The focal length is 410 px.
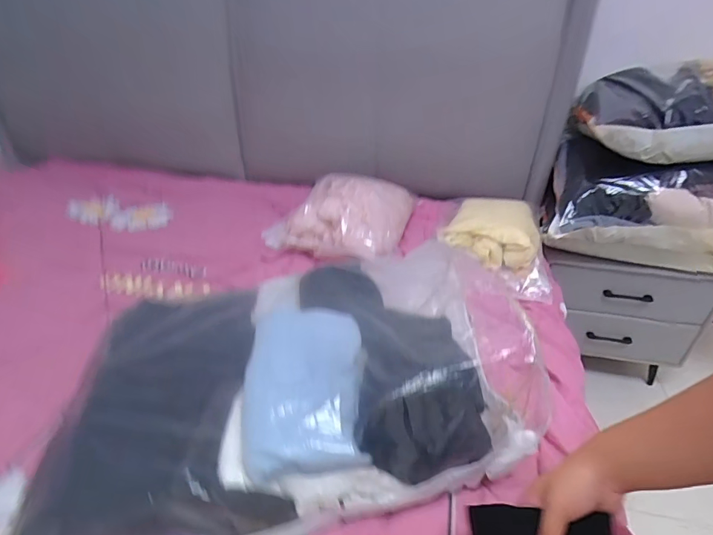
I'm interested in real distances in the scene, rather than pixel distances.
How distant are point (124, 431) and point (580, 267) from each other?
1.08 m

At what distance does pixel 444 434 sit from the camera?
0.47 meters

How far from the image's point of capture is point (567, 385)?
0.70m

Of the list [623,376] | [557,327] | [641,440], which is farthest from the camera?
[623,376]

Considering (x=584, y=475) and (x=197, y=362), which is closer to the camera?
(x=584, y=475)

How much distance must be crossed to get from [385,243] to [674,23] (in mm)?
904

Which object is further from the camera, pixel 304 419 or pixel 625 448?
pixel 304 419

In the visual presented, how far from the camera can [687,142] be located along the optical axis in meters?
0.86

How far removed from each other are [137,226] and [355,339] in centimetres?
81.7

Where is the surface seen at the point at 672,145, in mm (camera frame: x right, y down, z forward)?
(660, -255, 865)

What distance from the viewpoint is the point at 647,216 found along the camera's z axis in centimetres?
93.3

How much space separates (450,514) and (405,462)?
0.12 m

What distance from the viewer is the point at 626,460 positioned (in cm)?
37.3

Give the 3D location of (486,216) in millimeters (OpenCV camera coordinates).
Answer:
(311, -122, 988)

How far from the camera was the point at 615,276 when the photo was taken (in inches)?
42.91

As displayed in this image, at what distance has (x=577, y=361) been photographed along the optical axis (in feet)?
2.46

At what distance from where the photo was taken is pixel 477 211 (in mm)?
1011

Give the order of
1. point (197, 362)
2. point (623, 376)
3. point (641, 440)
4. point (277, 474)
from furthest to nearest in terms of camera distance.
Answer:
point (623, 376)
point (197, 362)
point (277, 474)
point (641, 440)

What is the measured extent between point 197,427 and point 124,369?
15.7cm

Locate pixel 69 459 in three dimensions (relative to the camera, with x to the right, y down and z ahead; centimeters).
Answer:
(-33.9, 22.7, 48.9)

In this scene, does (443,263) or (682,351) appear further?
(682,351)

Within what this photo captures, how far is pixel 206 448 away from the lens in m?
0.48

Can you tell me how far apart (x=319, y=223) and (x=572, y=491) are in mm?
728
